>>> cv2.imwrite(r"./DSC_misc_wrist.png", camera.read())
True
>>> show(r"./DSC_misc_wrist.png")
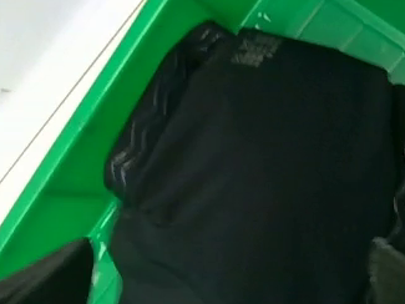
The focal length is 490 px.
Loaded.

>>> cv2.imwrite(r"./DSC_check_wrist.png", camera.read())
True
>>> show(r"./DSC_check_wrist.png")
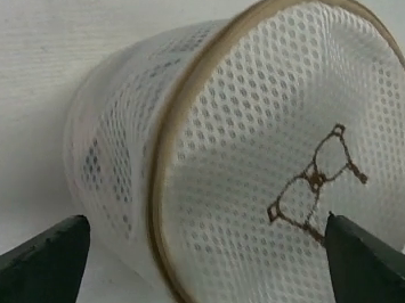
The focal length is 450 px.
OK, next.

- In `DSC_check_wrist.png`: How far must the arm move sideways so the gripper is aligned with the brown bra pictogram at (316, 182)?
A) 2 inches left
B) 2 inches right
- B)
